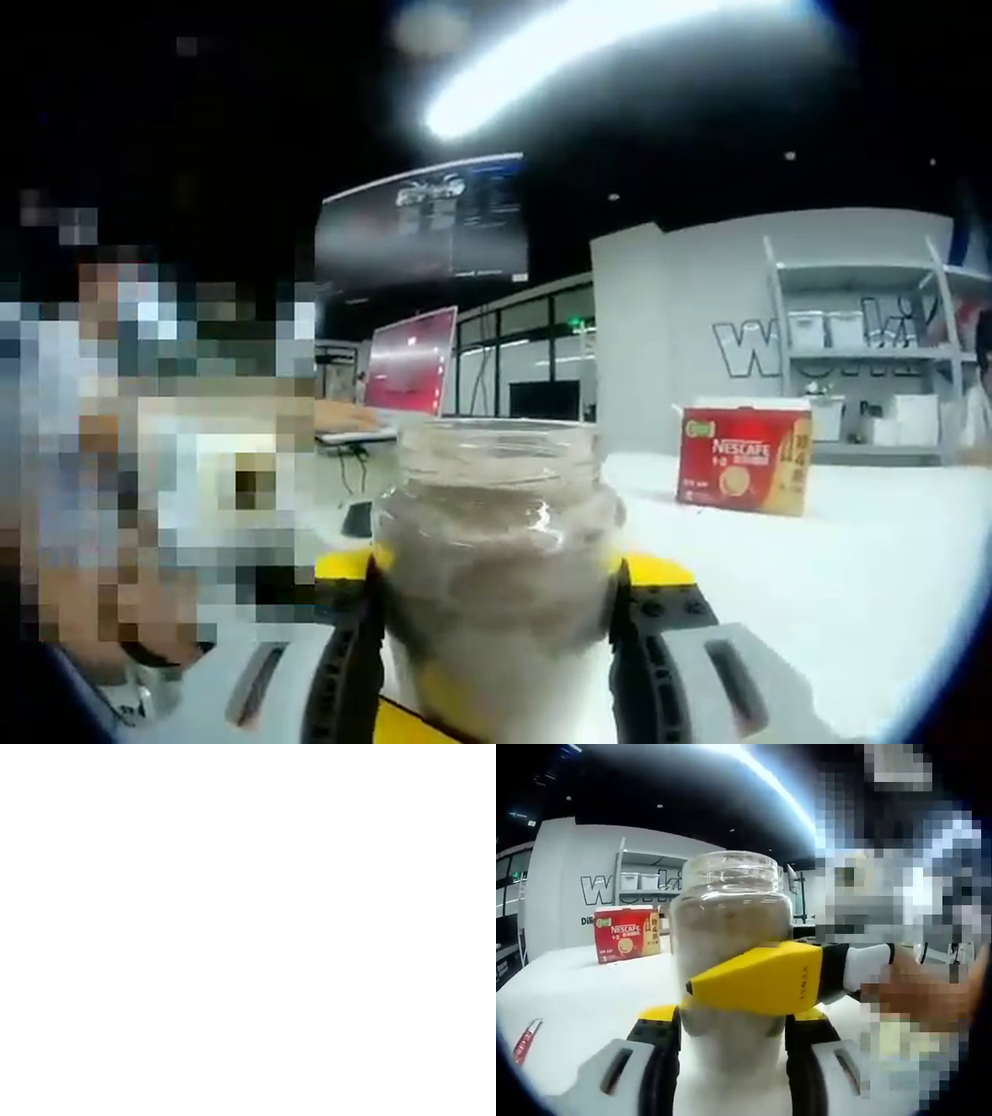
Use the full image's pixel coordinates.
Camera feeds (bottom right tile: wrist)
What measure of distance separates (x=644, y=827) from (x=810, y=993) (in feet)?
10.828

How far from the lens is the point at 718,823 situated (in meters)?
2.559

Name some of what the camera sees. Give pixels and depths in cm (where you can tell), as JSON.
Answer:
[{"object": "red Nescafe box", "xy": [626, 933], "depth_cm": 46.6}, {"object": "white counter", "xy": [573, 999]}]

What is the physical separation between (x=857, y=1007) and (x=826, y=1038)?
0.626ft

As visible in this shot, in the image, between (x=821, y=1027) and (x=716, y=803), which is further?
(x=716, y=803)

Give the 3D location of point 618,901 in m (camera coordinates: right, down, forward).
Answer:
(-1.479, -0.371, 1.594)

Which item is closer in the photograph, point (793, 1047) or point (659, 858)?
point (793, 1047)

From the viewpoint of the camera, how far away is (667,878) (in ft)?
8.786

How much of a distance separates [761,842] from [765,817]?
3.364ft

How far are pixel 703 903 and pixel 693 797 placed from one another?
8.574ft

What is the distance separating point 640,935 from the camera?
19.87 inches

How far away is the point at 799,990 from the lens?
63 mm

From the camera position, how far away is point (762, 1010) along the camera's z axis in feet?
0.204

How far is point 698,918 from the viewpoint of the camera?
0.074 meters

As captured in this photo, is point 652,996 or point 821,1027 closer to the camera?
point 821,1027

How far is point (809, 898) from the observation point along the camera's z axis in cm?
456.1

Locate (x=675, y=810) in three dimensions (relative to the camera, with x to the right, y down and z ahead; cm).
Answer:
(-100.1, -193.4, 193.1)

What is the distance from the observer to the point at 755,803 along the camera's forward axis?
79.30 inches
